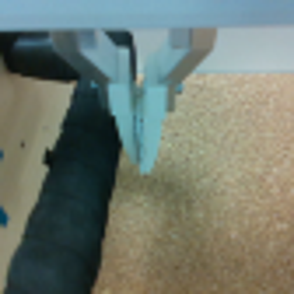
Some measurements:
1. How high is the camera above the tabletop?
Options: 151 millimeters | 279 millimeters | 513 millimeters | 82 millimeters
279 millimeters
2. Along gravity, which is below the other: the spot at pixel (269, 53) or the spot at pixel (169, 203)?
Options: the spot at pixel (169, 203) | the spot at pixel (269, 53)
the spot at pixel (169, 203)
